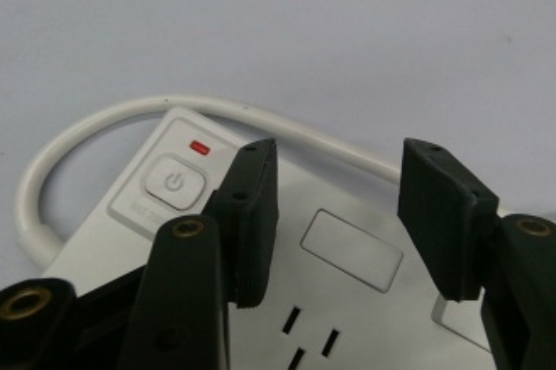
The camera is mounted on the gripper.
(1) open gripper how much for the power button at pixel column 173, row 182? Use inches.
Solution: 0.7 in
